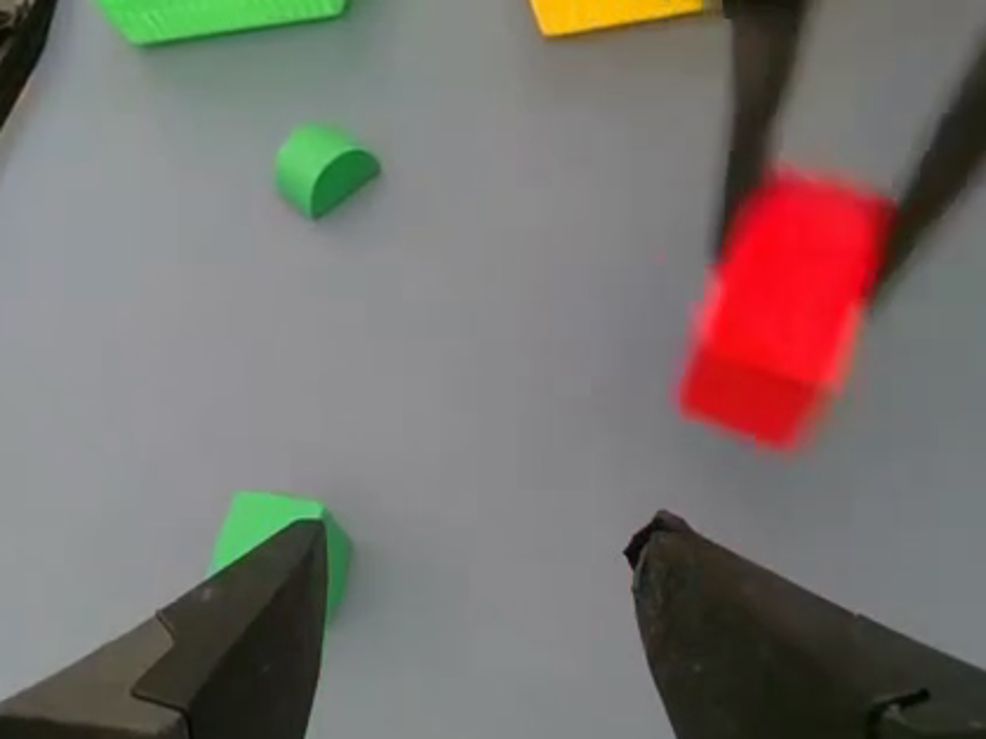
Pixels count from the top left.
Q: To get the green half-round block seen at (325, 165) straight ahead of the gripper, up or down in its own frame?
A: up
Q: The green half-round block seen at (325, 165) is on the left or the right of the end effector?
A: left
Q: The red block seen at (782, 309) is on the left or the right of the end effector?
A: right
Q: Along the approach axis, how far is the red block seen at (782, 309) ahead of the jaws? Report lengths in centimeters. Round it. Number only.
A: 6
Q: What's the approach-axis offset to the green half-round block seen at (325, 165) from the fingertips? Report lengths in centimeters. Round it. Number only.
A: 23
